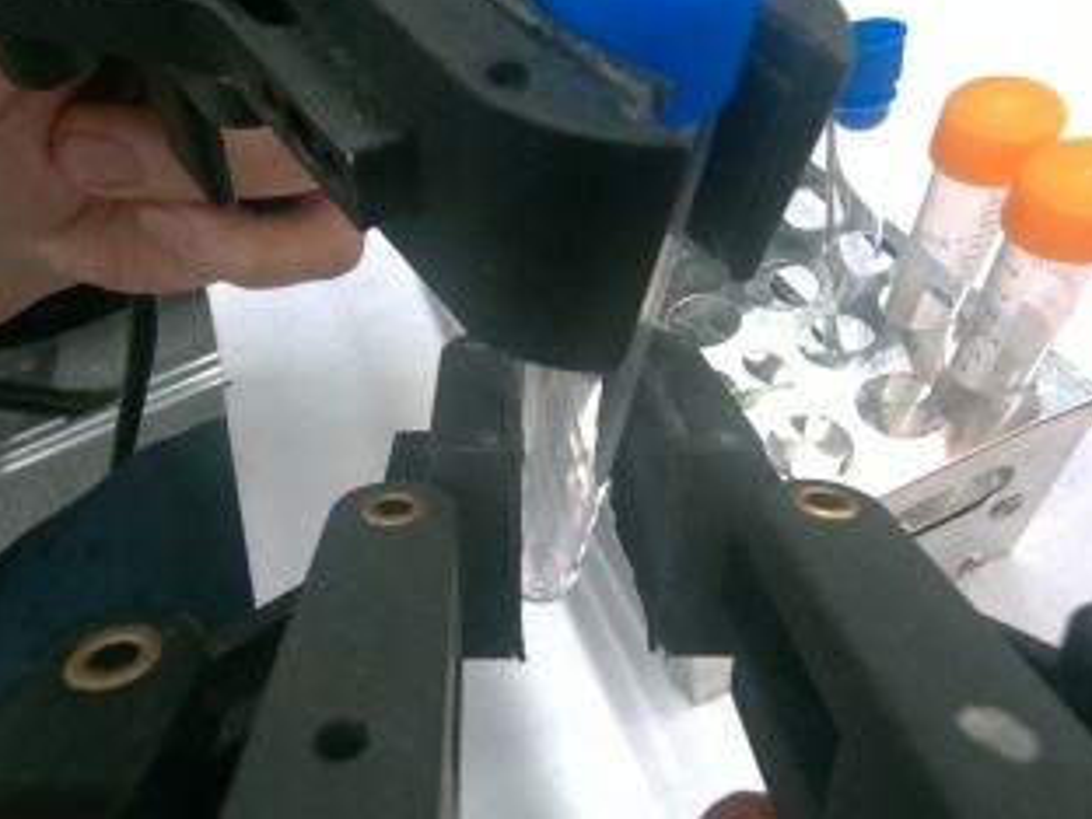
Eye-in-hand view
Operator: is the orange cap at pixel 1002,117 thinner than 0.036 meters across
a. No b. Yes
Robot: b
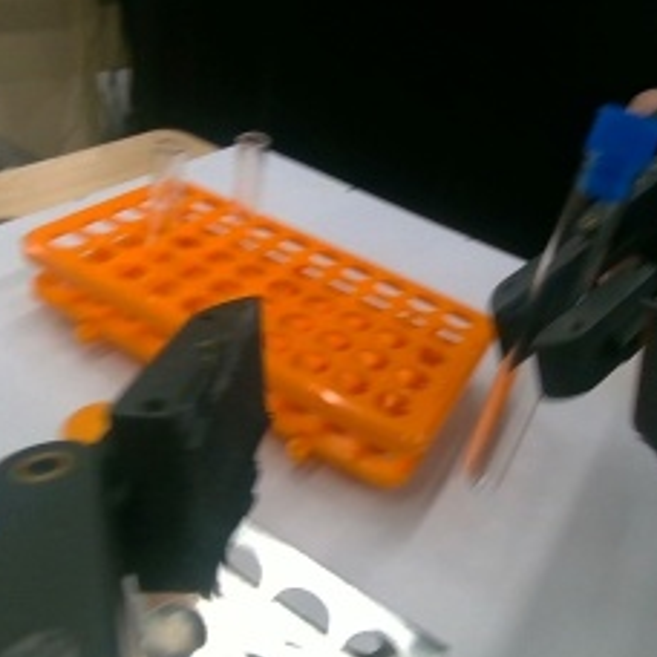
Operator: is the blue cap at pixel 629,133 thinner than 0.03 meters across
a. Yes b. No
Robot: a
